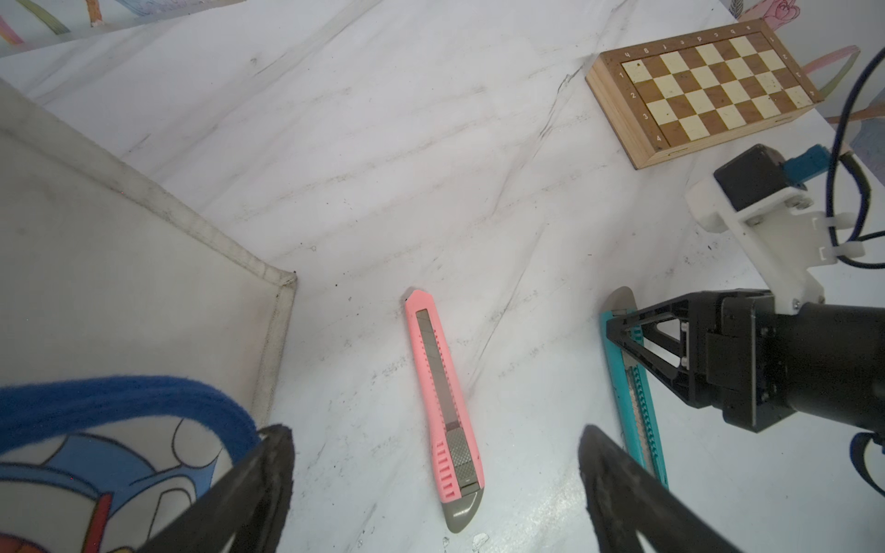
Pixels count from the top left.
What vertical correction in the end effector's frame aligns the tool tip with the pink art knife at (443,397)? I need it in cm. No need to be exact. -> 10 down
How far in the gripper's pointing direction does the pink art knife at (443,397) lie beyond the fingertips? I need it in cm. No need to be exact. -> 11
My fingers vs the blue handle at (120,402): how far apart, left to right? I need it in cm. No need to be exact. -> 10 left
